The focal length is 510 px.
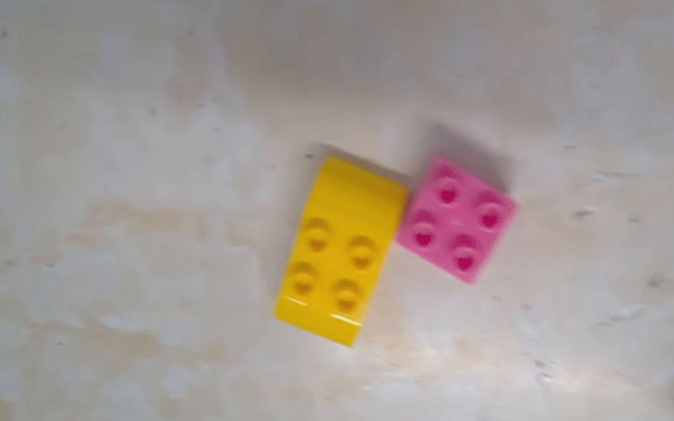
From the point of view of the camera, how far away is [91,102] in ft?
0.647

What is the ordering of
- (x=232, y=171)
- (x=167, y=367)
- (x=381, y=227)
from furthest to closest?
(x=167, y=367) → (x=232, y=171) → (x=381, y=227)

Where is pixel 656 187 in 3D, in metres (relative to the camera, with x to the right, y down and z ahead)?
(0.117, -0.008, 0.172)

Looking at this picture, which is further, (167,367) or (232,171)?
(167,367)

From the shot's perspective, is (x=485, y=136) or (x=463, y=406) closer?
(x=485, y=136)

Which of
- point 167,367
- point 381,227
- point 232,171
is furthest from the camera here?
point 167,367

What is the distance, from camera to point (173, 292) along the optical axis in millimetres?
210

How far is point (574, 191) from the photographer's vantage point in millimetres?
177

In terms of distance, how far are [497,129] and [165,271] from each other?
138mm

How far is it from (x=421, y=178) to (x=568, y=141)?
0.177ft

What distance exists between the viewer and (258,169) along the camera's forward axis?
0.194 metres

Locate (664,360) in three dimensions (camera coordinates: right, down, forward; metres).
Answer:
(0.132, 0.056, 0.186)

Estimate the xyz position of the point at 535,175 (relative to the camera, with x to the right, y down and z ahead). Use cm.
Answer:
(7.3, -1.1, 17.8)

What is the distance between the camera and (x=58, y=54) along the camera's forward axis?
19.5cm

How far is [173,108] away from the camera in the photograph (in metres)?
0.193

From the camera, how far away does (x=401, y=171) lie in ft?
0.609

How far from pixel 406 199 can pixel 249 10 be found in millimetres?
82

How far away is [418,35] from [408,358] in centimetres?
11.6

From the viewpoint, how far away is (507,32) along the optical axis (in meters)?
0.170

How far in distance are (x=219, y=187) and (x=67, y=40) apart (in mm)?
69

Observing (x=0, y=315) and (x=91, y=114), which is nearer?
(x=91, y=114)

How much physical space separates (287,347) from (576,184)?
0.128m

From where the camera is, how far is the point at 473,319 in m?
0.194
